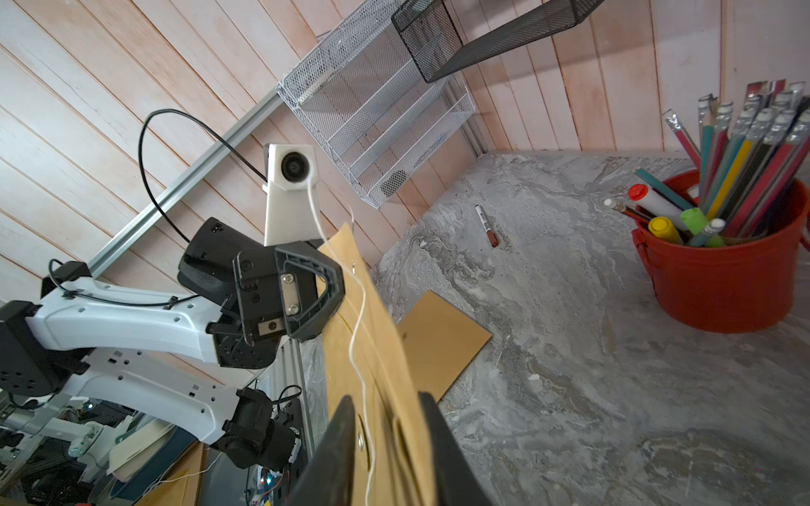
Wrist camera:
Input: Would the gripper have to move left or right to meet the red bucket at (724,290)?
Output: Right
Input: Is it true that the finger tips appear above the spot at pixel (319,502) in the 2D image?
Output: Yes
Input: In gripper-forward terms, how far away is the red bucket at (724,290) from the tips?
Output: Approximately 0.142 m
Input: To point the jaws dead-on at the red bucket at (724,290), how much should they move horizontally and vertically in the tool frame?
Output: 0.286 m to the right, 0.050 m down
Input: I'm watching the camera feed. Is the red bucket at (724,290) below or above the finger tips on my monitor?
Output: Above
